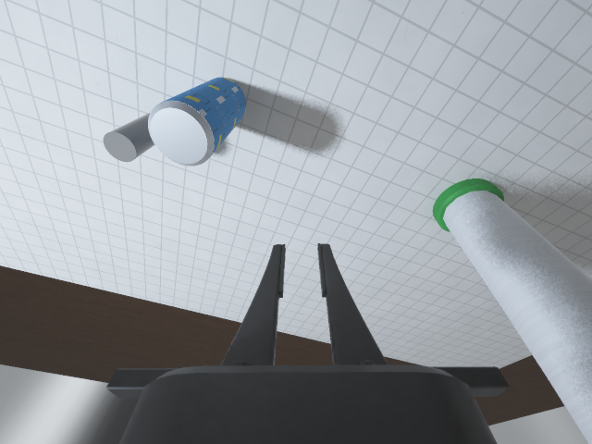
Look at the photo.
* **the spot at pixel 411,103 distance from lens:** 0.288 meters
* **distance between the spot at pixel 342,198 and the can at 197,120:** 0.248 meters
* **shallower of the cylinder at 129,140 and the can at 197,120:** the can
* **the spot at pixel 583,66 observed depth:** 0.258 meters
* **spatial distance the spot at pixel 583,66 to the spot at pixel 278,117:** 0.338 meters
